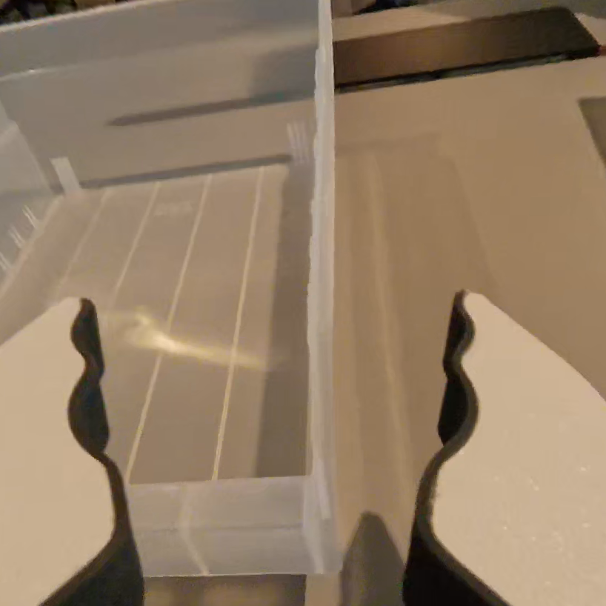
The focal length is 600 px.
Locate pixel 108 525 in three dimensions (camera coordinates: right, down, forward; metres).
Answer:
(-0.024, 0.027, 0.070)

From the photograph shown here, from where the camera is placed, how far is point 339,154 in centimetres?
38.8

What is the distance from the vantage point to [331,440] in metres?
0.15

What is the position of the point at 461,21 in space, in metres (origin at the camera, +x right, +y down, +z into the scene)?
(0.131, -0.234, 0.528)

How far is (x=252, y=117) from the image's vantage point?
366 mm

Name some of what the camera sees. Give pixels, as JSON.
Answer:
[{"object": "empty clear bin", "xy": [152, 69]}]

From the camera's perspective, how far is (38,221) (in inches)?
14.74

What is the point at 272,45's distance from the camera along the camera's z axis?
1.122ft

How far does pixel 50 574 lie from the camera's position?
2.51 inches

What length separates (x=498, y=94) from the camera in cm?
41.6

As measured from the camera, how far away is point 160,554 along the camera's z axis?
15.0cm
